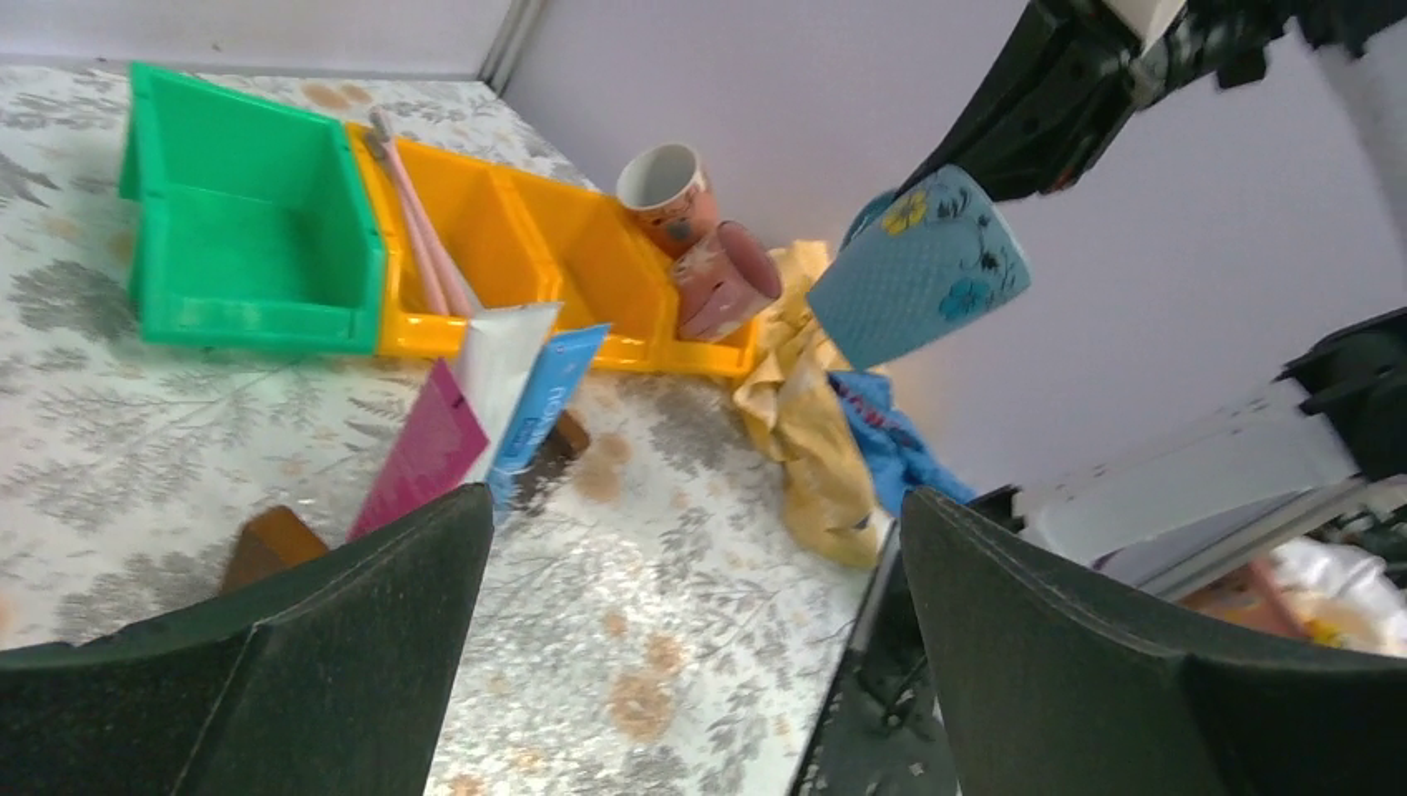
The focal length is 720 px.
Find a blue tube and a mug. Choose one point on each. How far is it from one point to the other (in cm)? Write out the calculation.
Blue tube: pixel (569, 352), depth ≈ 36.2 cm
Mug: pixel (661, 183), depth ≈ 66.4 cm
Offset across the image ≈ 18.2 cm
Depth offset = 66.4 − 36.2 = 30.2 cm
Straight-line distance = √(offset across the image² + depth offset²) = √(18.2² + 30.2²) = 35.3 cm
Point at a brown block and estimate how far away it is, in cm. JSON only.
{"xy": [281, 543], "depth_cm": 28.8}
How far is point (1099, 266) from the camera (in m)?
0.750
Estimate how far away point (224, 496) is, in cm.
36.6
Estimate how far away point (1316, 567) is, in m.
0.772
